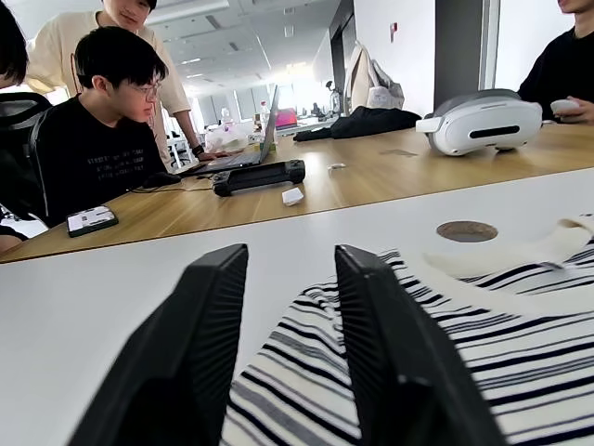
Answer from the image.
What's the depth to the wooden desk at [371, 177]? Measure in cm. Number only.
51.0

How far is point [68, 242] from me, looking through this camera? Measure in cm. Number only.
45.6

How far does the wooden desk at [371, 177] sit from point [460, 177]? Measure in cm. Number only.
14.4

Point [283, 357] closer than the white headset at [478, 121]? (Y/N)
Y

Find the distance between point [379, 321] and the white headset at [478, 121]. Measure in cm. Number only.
57.0

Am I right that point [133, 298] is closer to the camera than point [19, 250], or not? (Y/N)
Y

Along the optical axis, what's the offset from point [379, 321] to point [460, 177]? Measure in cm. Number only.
35.7

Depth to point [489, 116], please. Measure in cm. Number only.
48.8

